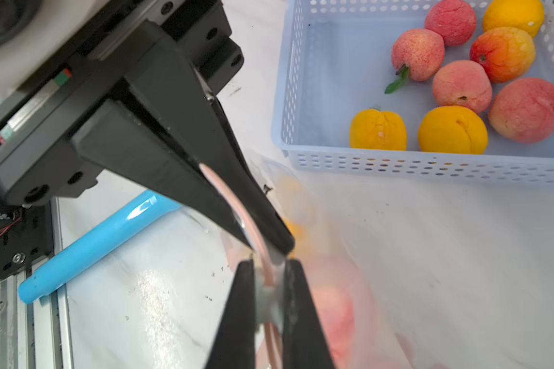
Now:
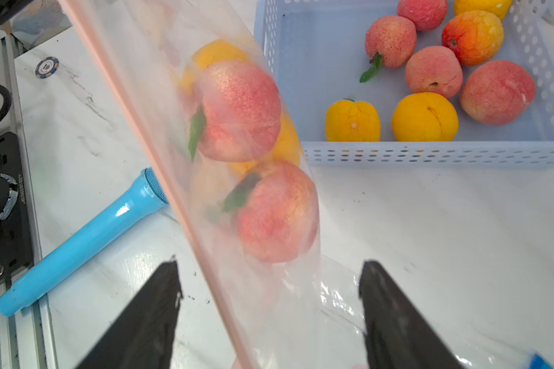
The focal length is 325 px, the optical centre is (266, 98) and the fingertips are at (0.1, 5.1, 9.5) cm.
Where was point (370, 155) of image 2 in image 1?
[395, 165]
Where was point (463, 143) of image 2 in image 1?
[493, 157]
